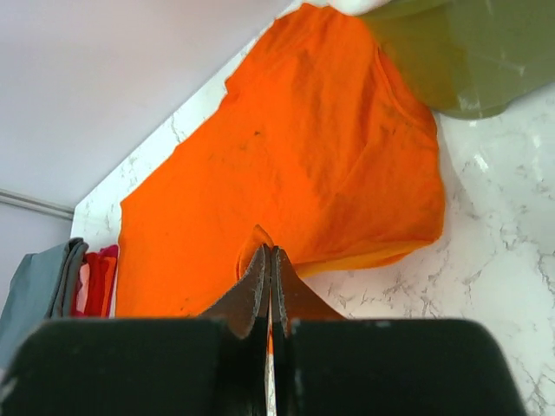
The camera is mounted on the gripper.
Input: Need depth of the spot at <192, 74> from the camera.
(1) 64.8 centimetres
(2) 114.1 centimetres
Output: 1
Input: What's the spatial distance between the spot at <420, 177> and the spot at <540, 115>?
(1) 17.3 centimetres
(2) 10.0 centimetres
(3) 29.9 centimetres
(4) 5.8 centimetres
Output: 2
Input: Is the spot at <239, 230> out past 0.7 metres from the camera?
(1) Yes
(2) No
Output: 2
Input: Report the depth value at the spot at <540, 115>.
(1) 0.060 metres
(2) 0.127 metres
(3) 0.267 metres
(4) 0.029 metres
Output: 3
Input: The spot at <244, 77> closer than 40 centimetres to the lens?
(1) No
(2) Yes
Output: 1
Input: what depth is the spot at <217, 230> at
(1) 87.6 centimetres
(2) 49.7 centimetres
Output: 2
